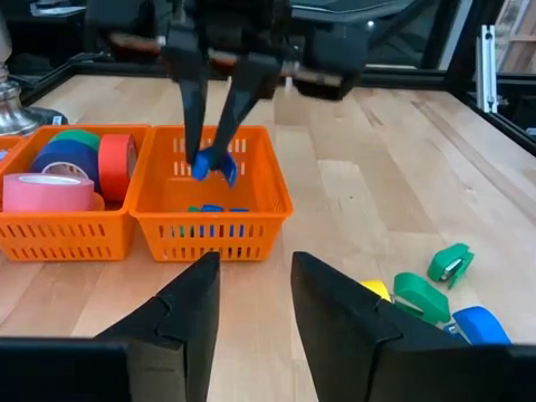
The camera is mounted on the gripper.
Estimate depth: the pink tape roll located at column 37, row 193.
about 261 millimeters
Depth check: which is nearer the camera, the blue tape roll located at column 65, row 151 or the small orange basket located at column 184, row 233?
the small orange basket
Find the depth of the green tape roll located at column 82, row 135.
about 340 millimeters
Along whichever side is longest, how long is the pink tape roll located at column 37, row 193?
about 65 millimeters
